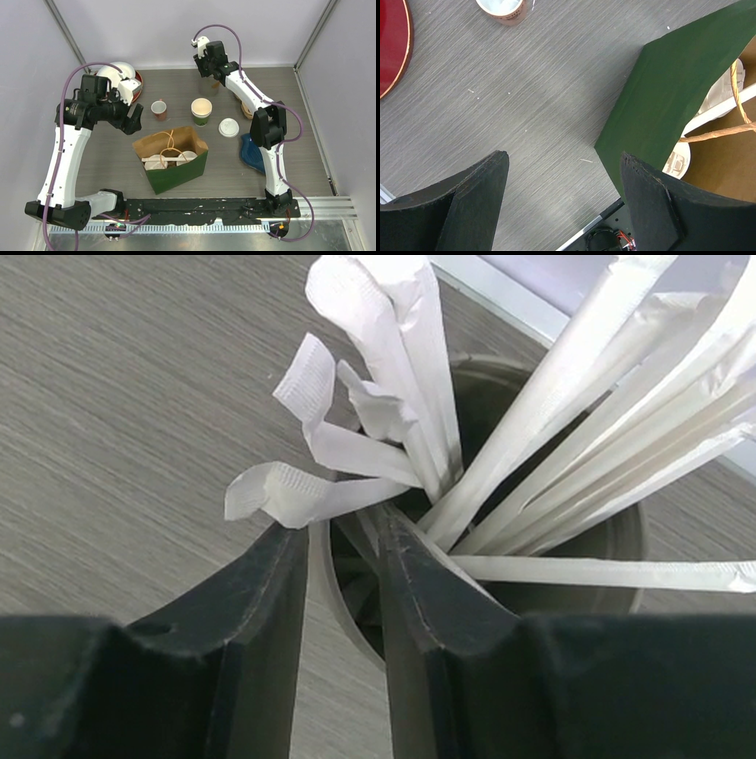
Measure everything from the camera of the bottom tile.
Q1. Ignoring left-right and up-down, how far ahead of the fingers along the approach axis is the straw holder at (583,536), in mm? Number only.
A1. 25

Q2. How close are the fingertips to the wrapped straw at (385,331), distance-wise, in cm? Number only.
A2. 5.2

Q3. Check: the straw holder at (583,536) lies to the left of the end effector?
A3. No.

